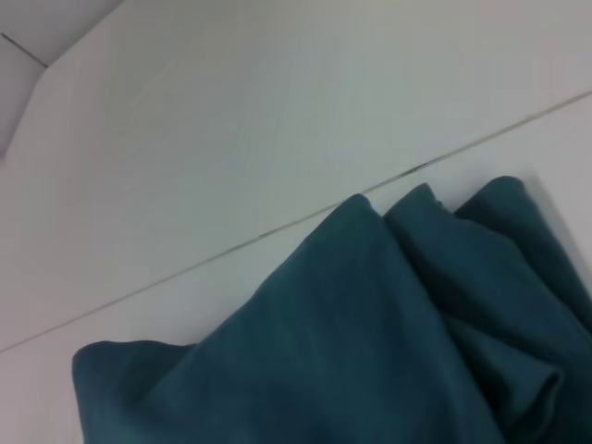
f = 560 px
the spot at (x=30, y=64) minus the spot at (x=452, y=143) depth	721 millimetres
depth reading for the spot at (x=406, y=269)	278 millimetres
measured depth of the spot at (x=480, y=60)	340 millimetres
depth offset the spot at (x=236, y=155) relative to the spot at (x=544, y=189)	194 millimetres
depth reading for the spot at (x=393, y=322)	270 millimetres
